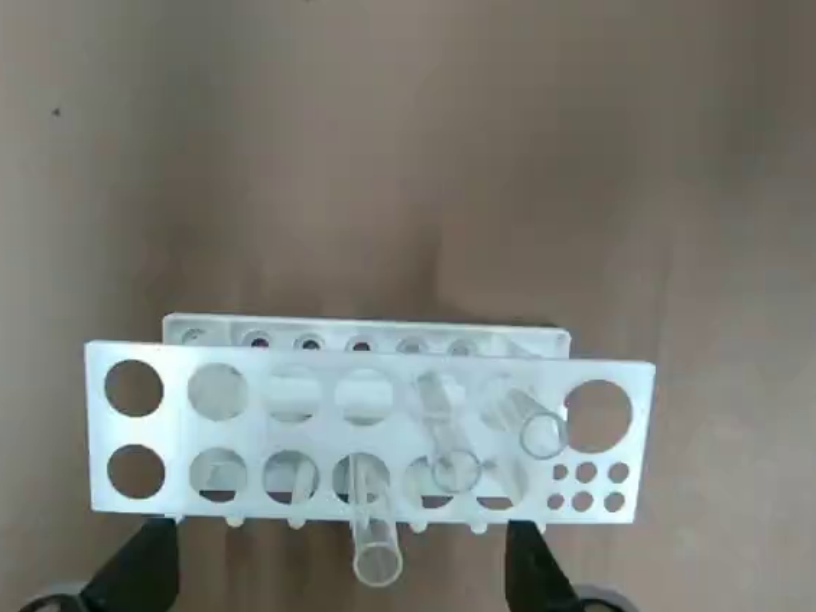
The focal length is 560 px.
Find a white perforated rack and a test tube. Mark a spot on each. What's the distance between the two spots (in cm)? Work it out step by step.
White perforated rack: at (278, 426), depth: about 21.4 cm
Test tube: at (367, 505), depth: about 21.0 cm
Offset in the image plane: about 4.5 cm
Depth offset = 21.4 - 21.0 = 0.4 cm
Straight-line distance = sqrt(offset in the image plane^2 + depth offset^2) = sqrt(4.5^2 + 0.4^2) = 4.5 cm
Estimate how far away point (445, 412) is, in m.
0.22
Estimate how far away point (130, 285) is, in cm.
29.9
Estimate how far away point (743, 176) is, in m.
0.30
